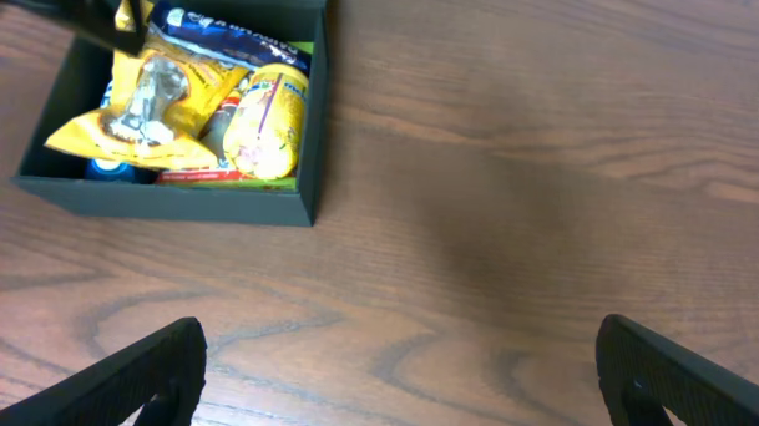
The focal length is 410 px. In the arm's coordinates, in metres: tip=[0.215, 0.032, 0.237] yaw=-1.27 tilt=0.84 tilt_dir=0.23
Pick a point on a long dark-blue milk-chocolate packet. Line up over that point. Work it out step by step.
Long dark-blue milk-chocolate packet: pixel (226, 41)
Going straight down, the gripper lands at: (372, 367)
Error right in the picture ≈ -0.137 m
Error up in the picture ≈ 0.262 m
Picture right, in the arm's axes = (cos(yaw), sin(yaw)) = (cos(-1.27), sin(-1.27)) = (0.296, -0.955)
Picture up, in the arm's axes = (-sin(yaw), cos(yaw)) = (0.955, 0.296)
Move = error right × picture right + error up × picture up = -0.137 × (0.296, -0.955) + 0.262 × (0.955, 0.296) = (0.210, 0.208) m
New position = tip + move = (0.215, 0.032) + (0.210, 0.208) = (0.425, 0.240) m
Length of the move = √(0.210² + 0.208²) = 0.296 m
Lined up before moving (within 0.02 m)? 0.296 ≥ 0.02, so no
